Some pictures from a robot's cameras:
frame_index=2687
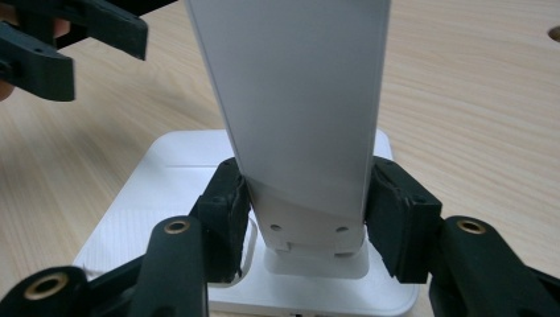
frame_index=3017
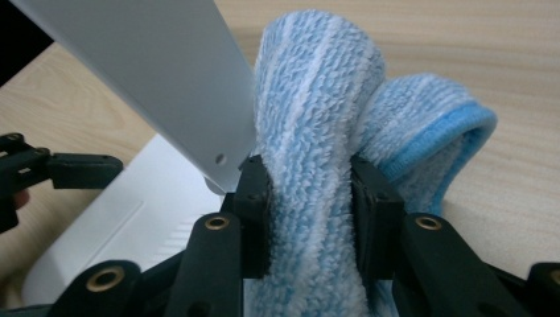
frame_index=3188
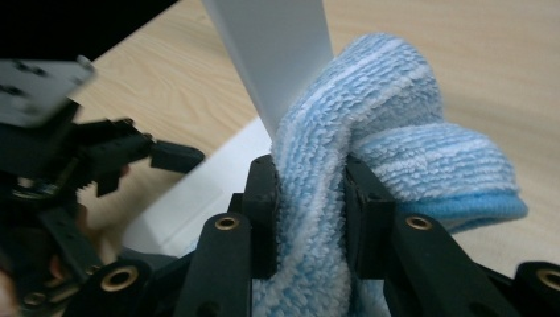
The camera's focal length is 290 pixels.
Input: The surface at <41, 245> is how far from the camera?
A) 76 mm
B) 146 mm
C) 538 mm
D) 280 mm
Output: B)
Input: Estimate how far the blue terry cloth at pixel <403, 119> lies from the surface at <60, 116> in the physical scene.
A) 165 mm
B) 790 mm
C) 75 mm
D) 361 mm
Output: A)
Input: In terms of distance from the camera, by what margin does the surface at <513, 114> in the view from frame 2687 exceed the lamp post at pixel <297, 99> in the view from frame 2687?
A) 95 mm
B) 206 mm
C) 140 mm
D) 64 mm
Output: C)
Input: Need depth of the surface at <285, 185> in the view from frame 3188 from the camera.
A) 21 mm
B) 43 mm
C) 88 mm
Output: C)
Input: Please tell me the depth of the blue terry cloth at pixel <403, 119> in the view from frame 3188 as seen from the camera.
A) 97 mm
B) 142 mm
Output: A)
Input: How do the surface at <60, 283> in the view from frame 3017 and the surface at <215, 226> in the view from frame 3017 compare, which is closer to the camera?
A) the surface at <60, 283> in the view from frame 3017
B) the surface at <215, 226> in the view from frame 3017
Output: B)
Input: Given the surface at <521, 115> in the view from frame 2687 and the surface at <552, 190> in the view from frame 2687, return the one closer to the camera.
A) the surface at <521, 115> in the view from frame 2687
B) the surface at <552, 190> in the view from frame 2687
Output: B)
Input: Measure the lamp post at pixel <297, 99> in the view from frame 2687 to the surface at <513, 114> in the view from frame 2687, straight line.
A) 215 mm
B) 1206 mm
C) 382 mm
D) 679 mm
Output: A)
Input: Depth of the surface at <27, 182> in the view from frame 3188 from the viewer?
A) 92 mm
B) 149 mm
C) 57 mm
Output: B)
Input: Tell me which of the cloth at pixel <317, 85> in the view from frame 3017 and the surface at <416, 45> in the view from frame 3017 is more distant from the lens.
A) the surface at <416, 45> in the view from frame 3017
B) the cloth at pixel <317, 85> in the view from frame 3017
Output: A)
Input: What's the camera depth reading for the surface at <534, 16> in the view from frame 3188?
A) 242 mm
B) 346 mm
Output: A)
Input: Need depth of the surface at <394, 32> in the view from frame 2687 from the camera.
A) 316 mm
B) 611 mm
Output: A)
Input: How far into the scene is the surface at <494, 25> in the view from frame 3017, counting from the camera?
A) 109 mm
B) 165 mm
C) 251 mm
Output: B)
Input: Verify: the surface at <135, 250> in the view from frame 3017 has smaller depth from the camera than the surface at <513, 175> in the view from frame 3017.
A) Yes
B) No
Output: B)
